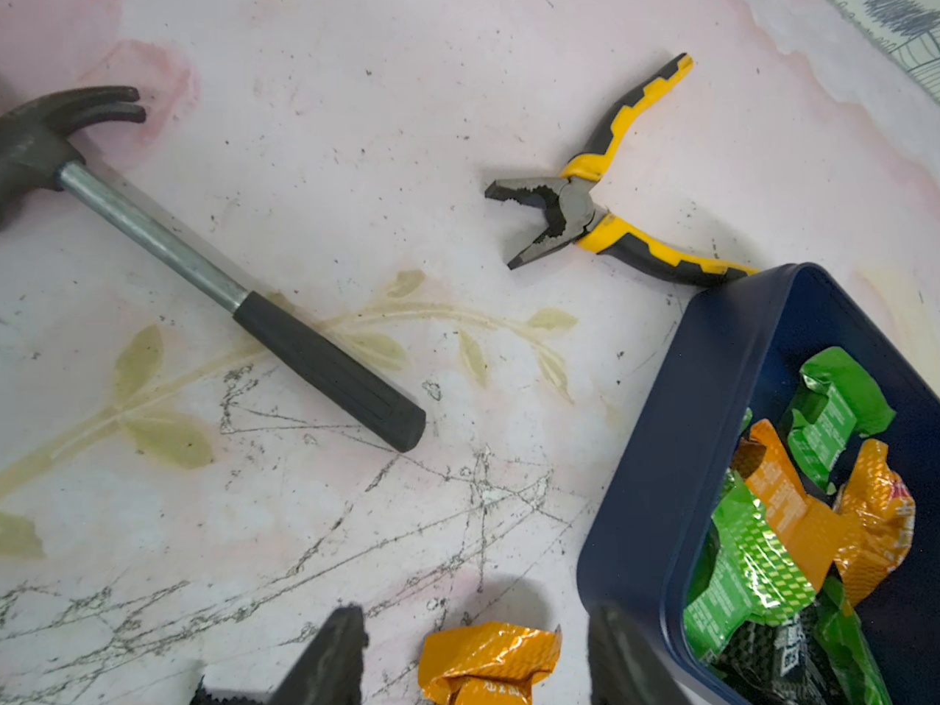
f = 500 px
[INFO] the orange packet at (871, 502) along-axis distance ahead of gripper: 0.160 m
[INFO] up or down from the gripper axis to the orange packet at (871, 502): Down
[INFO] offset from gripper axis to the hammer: Left 0.140 m; up 0.070 m
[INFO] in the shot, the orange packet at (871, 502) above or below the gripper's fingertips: Above
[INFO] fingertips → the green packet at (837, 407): 0.288 m
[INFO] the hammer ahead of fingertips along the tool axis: 0.101 m
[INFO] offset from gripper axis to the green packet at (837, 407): Right 0.211 m; down 0.069 m
